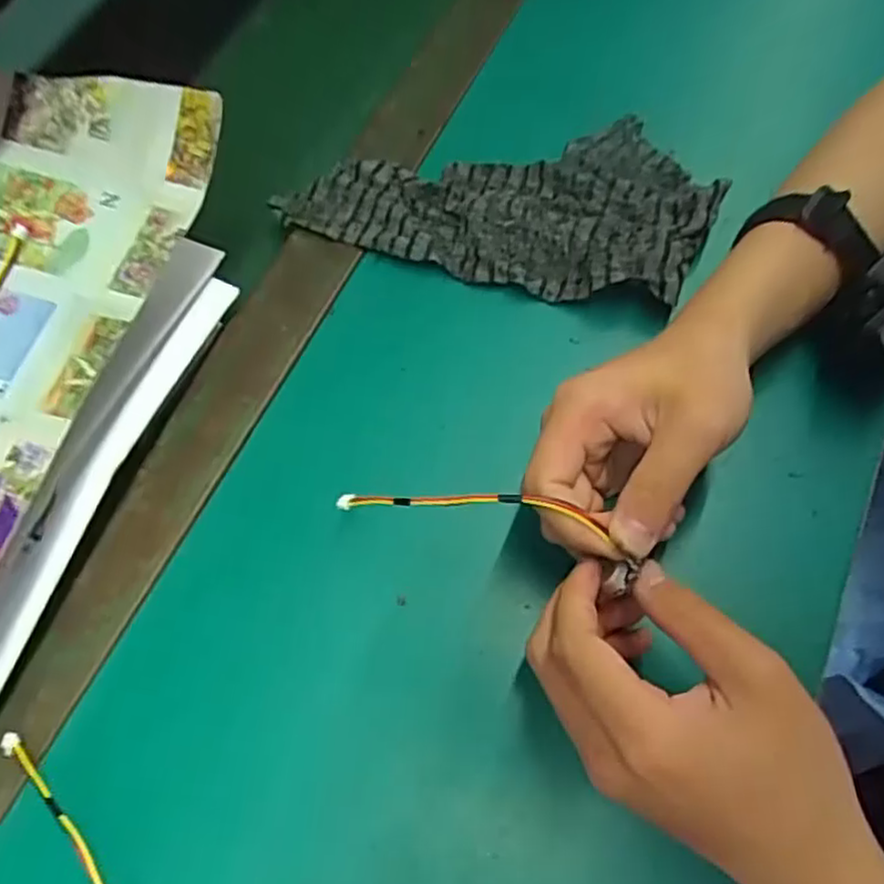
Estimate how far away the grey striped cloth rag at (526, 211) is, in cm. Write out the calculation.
Endpoints: (270, 199), (715, 223)
True span ≈ 26.9 cm
Span in pixels = √((715 − 270)² + (223 − 199)²) = 446 px
Focal length ≈ 720 px
Distance = focal length × true span ÷ span in pixels = 720 × 26.9 ÷ 446 = 43.4 cm
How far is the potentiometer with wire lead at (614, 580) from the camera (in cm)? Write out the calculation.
Endpoints: (346, 493), (634, 580)
True span ≈ 12.8 cm
Span in pixels = √((634 − 346)² + (580 − 493)²) = 301 px
Distance = focal length × true span ÷ span in pixels = 720 × 12.8 ÷ 301 = 30.6 cm
